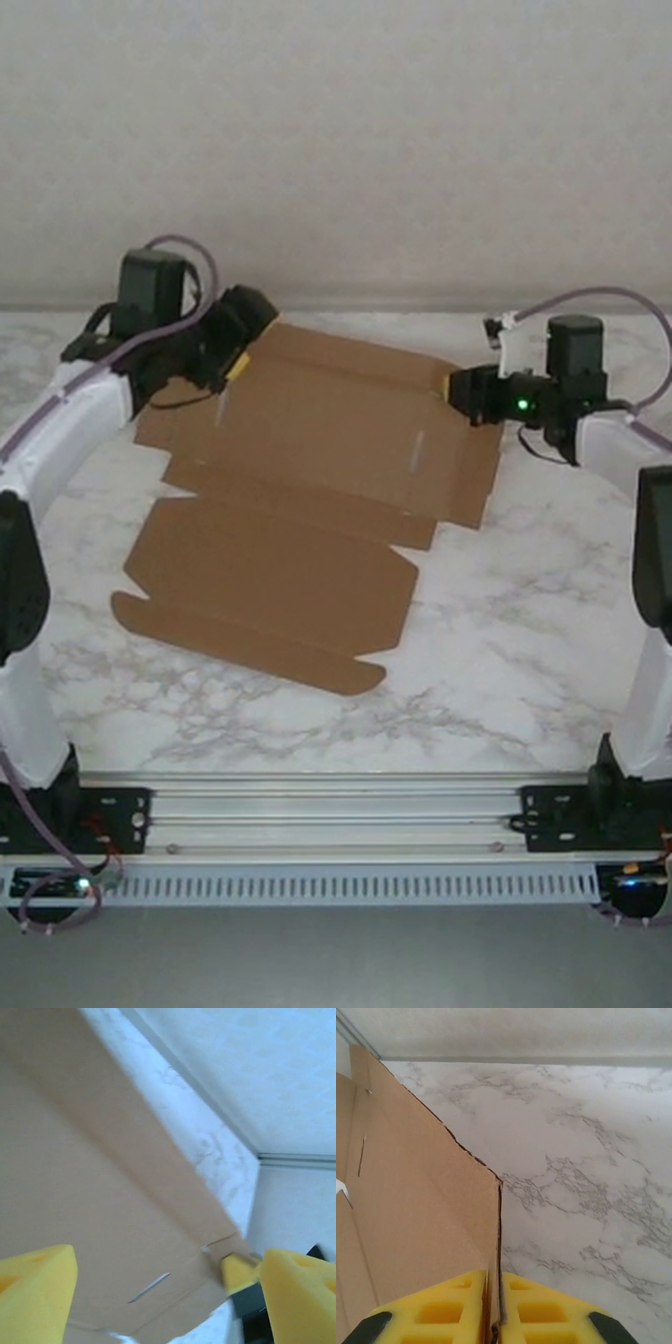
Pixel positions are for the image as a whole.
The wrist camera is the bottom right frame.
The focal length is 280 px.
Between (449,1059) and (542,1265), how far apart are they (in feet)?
1.405

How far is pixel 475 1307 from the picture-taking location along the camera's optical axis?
2.57 inches

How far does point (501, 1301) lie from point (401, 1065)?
0.617 meters

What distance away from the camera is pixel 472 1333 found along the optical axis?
0.056 metres

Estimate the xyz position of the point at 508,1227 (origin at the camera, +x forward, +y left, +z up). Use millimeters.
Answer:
(256, -4, -48)

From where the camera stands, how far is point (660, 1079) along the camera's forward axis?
0.272 m

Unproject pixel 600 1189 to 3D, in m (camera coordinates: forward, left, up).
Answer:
(0.238, -0.081, -0.012)

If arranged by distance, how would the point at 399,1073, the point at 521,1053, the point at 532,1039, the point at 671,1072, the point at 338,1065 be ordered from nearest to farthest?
1. the point at 671,1072
2. the point at 532,1039
3. the point at 521,1053
4. the point at 399,1073
5. the point at 338,1065

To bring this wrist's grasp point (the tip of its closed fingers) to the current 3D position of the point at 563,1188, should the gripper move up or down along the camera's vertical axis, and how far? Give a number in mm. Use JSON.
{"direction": "up", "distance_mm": 25}

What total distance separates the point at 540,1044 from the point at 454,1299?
0.382 m

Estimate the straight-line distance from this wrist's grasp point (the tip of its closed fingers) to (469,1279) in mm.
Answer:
14

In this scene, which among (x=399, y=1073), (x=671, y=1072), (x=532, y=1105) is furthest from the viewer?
(x=399, y=1073)

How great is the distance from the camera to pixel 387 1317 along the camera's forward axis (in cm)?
6.0

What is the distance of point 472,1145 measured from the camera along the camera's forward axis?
0.339 m

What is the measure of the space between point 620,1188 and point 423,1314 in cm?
20.1

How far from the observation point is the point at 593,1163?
254 mm

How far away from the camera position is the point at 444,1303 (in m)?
0.069

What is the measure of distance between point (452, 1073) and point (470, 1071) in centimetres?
4.2

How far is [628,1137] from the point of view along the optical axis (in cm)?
25.3

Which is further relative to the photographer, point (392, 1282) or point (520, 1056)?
point (520, 1056)

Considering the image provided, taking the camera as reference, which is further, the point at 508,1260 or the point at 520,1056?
the point at 520,1056

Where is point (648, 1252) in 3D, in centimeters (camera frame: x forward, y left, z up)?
(19.8, -10.1, -5.3)

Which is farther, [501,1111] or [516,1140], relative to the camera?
[501,1111]

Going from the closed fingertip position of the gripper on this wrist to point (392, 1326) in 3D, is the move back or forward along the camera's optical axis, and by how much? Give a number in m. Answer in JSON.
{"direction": "back", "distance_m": 0.036}

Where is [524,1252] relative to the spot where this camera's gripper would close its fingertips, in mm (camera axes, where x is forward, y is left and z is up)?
(143, -22, -29)

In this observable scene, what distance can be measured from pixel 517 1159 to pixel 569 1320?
0.783ft

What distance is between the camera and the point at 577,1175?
10.01 inches
